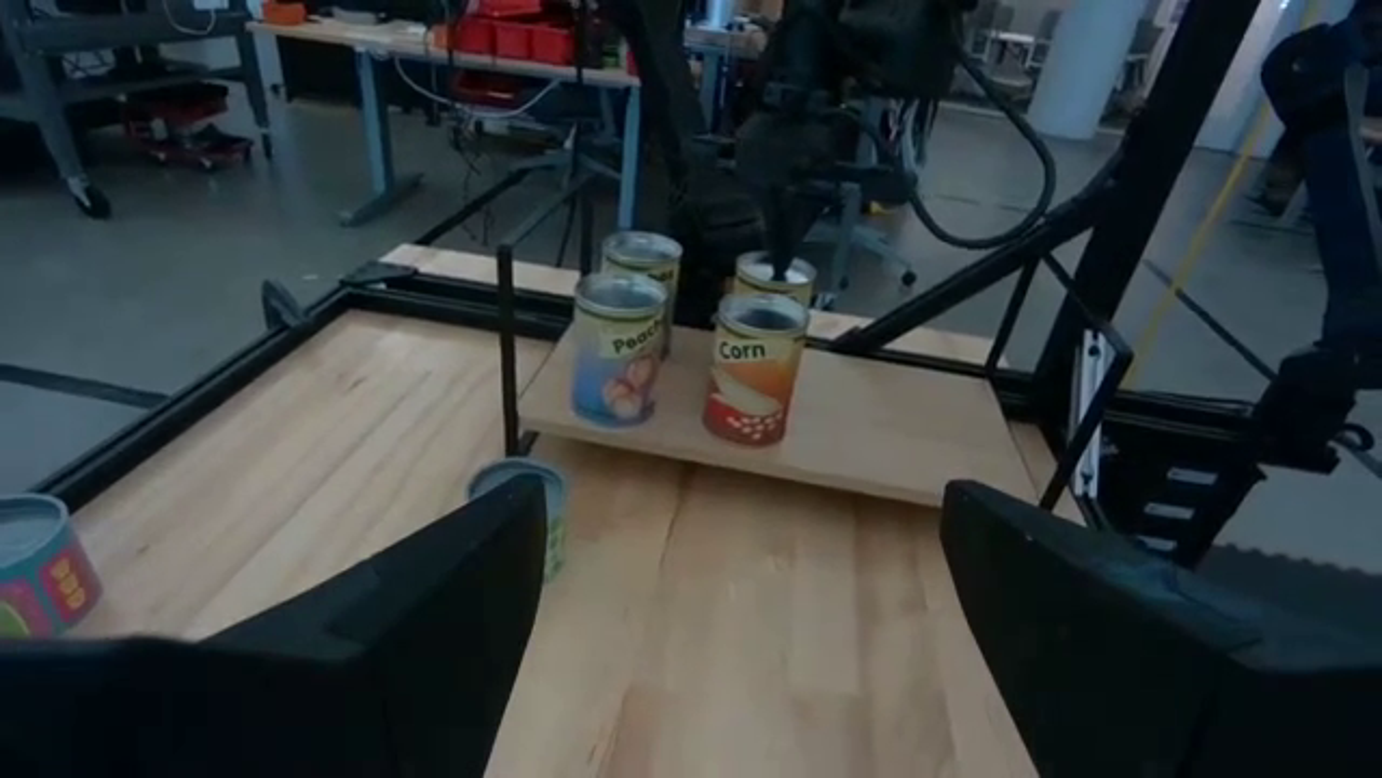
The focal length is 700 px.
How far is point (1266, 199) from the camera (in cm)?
519.1
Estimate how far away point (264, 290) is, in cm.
70.0
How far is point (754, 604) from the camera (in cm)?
47.2
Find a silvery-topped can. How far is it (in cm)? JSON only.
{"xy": [640, 251], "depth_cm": 57.5}
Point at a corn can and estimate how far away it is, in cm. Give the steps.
Location: (761, 323)
Edge pixels: (742, 441), (767, 294)
Size in pixels = √((767 - 742)² + (441 - 294)²) = 149 px
Actual size ≈ 11.2 cm
Depth = focal length · actual size / size in pixels = 700 · 11.2 / 149 = 52.6 cm
